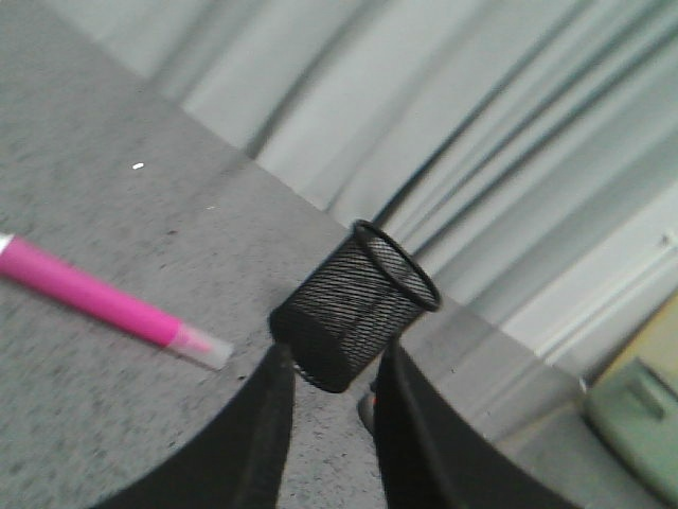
From the camera, the point at <591, 358> is more distant than the point at <76, 126> by 68.8 cm.
The point at <204, 167> is at a depth of 53.5 cm.
The point at <222, 333> and the point at <548, 72> sit about 56.9 cm from each other.
Of the two, the point at <548, 72> and the point at <222, 333>, the farther is the point at <548, 72>.
